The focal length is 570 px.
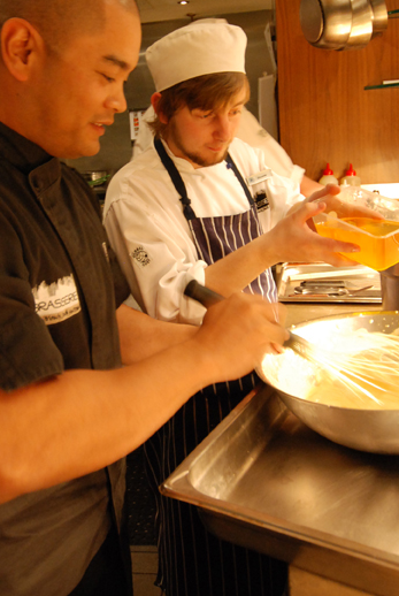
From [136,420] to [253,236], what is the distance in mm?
1208

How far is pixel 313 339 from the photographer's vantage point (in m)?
1.18

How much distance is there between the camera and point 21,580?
3.24 feet

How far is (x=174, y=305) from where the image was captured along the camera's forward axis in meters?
1.49

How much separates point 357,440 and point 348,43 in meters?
2.05

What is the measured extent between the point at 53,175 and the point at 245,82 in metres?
0.93

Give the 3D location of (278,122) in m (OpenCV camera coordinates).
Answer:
(0.45, -0.99, 3.13)

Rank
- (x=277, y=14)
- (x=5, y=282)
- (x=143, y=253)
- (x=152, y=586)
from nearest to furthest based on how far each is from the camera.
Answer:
(x=5, y=282)
(x=143, y=253)
(x=152, y=586)
(x=277, y=14)

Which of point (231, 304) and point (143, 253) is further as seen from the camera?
point (143, 253)

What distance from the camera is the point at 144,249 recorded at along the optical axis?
154 centimetres

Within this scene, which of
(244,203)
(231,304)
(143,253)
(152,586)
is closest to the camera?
(231,304)

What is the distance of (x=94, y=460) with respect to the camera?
822 mm

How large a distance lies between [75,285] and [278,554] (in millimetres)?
517

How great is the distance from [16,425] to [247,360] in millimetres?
372

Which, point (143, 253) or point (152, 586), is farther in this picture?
point (152, 586)

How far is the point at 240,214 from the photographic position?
1890 millimetres

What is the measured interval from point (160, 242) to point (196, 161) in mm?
348

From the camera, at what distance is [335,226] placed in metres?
1.39

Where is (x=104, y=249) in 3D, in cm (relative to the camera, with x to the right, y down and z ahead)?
(-20, -10, 119)

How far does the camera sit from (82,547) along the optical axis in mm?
1105

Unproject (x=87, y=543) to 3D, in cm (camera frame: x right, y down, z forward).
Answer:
(-21, 44, 112)

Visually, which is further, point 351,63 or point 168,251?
point 351,63

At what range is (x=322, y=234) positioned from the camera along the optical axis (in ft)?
4.84
